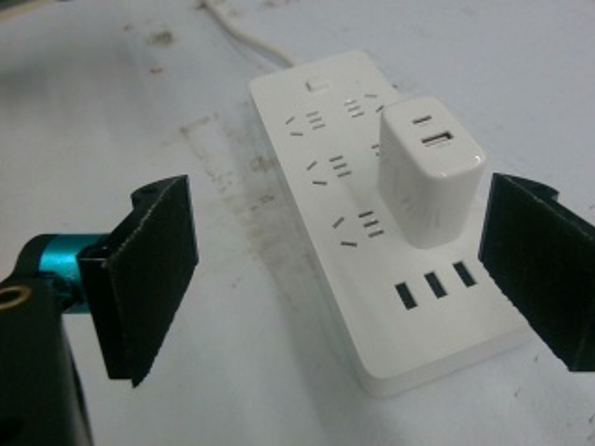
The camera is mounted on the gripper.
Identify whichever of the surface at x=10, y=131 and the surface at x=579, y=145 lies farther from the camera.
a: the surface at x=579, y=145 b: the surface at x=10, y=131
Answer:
b
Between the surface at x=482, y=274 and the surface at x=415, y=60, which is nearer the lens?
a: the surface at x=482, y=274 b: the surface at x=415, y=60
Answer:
a
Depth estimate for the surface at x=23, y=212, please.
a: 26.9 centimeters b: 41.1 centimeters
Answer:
a
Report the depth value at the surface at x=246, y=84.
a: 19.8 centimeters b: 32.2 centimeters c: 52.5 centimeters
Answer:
b
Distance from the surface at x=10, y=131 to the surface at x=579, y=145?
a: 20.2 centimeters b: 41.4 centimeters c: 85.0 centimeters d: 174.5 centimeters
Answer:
b
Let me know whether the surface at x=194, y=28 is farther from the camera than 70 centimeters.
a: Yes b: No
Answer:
b
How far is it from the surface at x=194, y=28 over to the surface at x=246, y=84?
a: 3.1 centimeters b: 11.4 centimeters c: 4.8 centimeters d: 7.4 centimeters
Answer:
b
